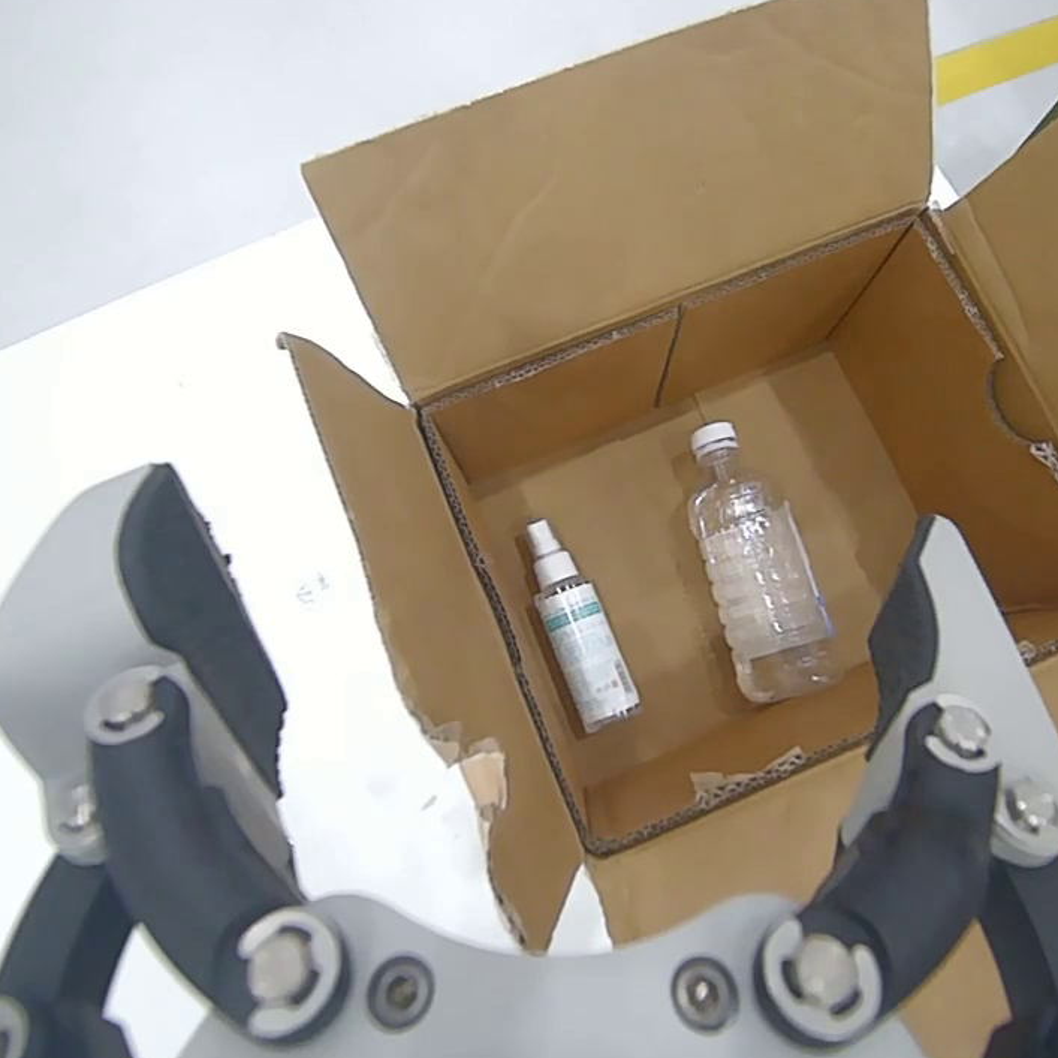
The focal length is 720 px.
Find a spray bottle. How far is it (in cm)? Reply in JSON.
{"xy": [576, 630], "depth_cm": 45.9}
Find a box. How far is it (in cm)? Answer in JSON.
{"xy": [675, 187], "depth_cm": 35.0}
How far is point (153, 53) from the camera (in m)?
1.34
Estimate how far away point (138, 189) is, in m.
1.27
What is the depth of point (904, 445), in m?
0.49
